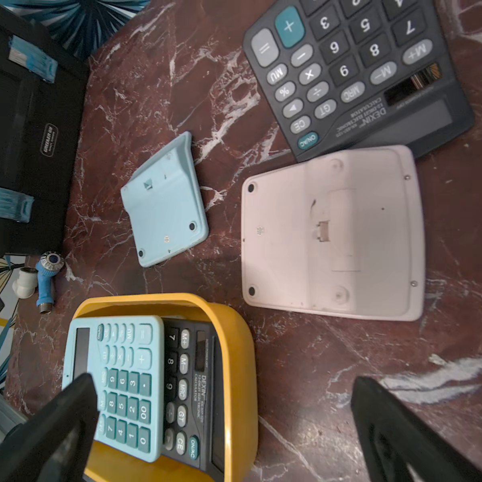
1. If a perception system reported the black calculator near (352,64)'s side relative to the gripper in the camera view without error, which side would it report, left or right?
right
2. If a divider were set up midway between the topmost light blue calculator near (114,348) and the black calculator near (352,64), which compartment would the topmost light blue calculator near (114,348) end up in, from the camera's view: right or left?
left
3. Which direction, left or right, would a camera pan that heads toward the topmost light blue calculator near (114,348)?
left
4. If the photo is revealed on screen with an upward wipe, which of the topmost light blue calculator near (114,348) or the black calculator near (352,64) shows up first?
the topmost light blue calculator
